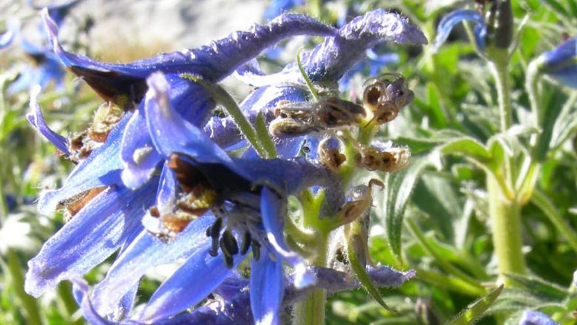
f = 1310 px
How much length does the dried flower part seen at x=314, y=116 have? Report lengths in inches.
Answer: About 0.4 inches.
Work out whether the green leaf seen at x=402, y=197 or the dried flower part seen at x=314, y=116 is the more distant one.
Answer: The green leaf.
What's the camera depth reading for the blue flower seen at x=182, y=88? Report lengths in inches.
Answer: About 5.7 inches.
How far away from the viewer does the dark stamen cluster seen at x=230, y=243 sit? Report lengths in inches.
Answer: About 5.7 inches.
